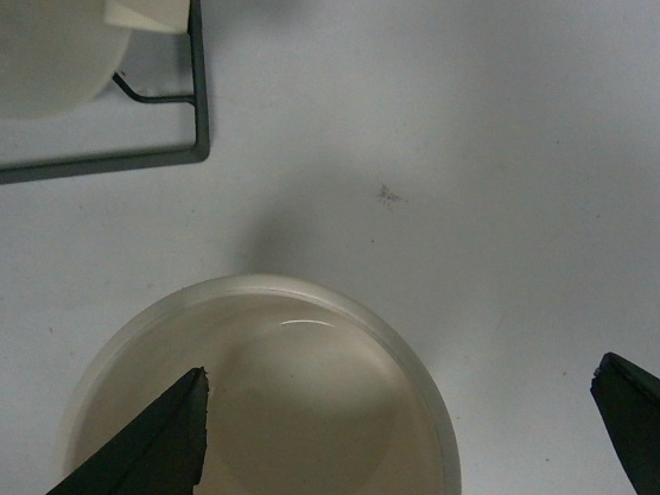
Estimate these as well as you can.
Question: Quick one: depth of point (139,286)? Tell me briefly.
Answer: It's 203 mm away.

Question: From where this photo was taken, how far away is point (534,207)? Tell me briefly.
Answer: Point (534,207) sits about 197 mm away.

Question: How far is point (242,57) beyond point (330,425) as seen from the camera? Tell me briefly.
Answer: Something like 31 mm.

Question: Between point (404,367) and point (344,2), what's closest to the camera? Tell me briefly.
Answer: Point (404,367) is closer.

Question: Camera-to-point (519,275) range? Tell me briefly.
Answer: Estimated at 193 mm.

